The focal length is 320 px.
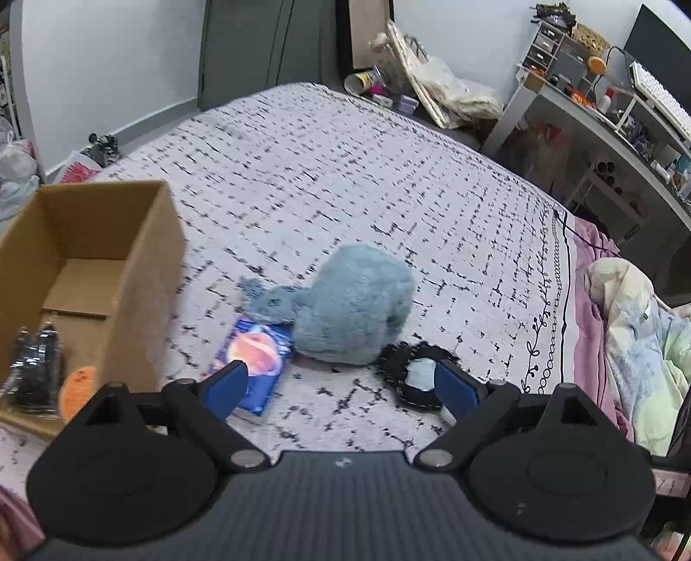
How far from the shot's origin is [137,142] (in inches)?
45.16

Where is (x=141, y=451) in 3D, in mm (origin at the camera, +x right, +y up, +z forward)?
(-44, -36, 53)

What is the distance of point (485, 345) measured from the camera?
0.282m

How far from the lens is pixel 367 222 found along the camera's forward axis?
366 mm

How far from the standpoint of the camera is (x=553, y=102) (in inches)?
19.03

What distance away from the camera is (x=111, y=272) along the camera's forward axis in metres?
0.255

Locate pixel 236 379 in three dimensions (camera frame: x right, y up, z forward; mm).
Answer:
(-42, -36, 118)

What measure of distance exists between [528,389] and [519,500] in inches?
11.07

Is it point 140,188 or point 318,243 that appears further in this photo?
point 318,243

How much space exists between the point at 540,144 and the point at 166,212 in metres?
1.000

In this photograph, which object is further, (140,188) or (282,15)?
(282,15)

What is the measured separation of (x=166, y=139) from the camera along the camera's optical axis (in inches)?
15.75

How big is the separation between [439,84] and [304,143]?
0.508 metres

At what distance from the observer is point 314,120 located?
52.1 cm

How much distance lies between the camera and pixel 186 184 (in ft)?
1.172

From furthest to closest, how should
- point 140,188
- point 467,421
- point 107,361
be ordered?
point 140,188, point 107,361, point 467,421

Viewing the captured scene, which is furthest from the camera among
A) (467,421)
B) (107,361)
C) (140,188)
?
(140,188)

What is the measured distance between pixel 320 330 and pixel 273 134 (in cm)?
37.7

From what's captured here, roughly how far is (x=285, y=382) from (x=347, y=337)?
0.064 metres

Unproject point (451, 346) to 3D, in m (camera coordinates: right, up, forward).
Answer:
(0.098, -0.053, 0.274)

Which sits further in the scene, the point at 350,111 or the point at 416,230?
the point at 350,111

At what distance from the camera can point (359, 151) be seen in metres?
0.480

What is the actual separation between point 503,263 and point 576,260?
0.755 feet
